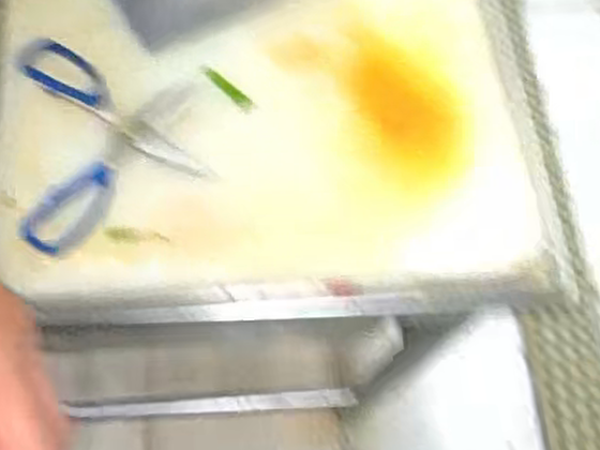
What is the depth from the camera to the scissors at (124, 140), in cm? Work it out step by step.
Edge pixels: (52, 39), (52, 259)
True size across the line of sight ≈ 16.6 cm
Size in the image = 259 − 39 = 220 px
Focal length ≈ 800 px
Depth = focal length × true size / size in the image = 800 × 16.6 / 220 = 60.4 cm
